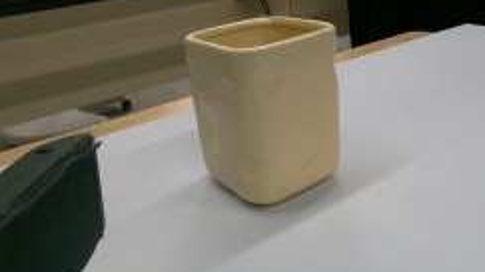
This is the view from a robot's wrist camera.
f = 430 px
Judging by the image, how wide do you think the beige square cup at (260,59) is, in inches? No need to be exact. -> The beige square cup at (260,59) is approximately 4 in in width.
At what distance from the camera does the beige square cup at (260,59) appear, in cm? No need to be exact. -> The depth of the beige square cup at (260,59) is 24 cm.
